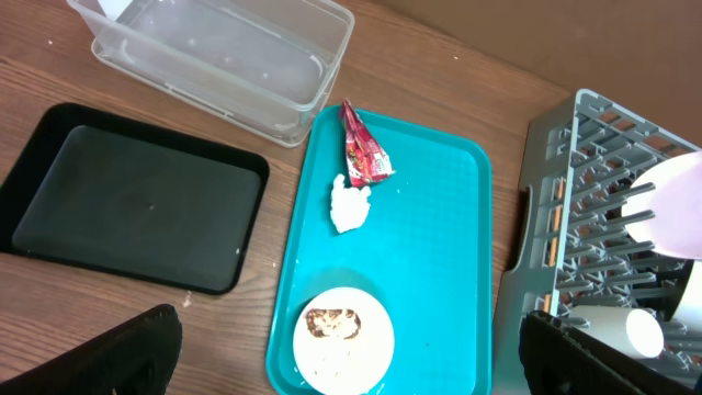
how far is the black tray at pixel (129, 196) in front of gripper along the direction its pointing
330 millimeters
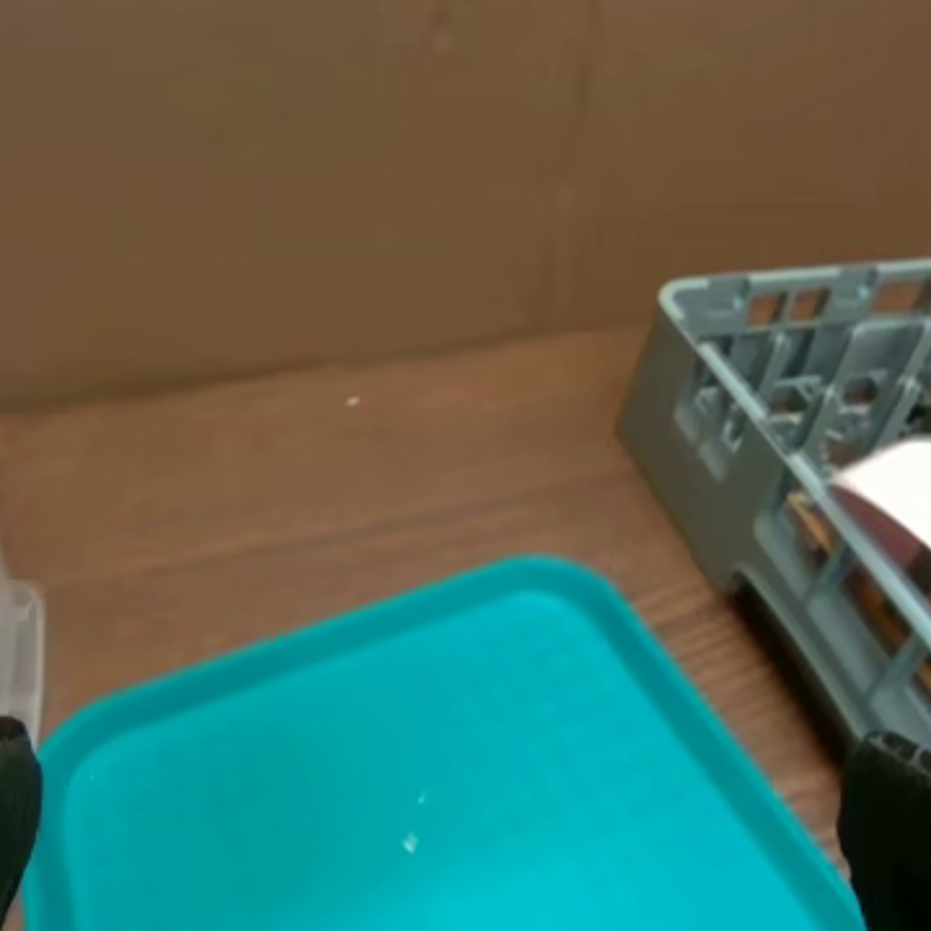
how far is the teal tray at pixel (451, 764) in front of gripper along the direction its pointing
220 millimeters
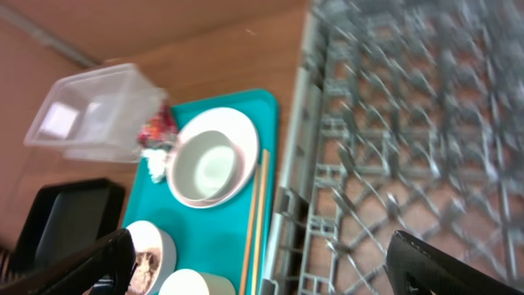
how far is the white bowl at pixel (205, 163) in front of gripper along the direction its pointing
353 millimeters
